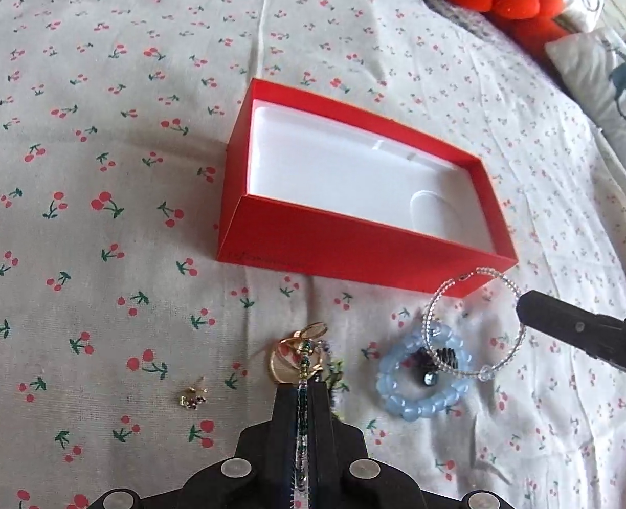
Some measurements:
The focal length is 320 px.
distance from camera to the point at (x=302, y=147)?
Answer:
about 0.213 meters
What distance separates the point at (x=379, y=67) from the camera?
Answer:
about 0.356 meters
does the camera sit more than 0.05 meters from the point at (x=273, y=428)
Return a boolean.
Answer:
true
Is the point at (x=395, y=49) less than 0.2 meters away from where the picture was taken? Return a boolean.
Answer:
false
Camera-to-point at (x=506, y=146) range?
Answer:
about 0.419 meters
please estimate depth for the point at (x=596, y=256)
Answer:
about 0.389 meters
